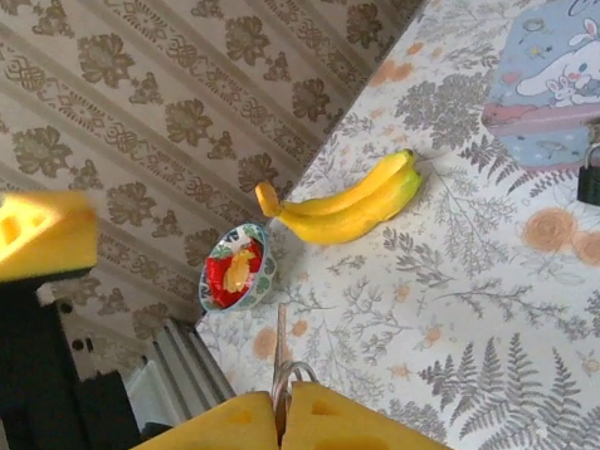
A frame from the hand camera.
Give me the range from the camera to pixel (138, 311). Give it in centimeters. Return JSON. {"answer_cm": 73.9}
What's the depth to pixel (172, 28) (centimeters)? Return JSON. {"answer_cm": 63.4}
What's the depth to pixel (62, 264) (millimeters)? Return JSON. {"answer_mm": 210}
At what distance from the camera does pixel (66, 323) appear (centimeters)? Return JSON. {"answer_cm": 23.6}
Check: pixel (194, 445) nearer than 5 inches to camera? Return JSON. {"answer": true}
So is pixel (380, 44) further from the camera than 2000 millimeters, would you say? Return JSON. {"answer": false}
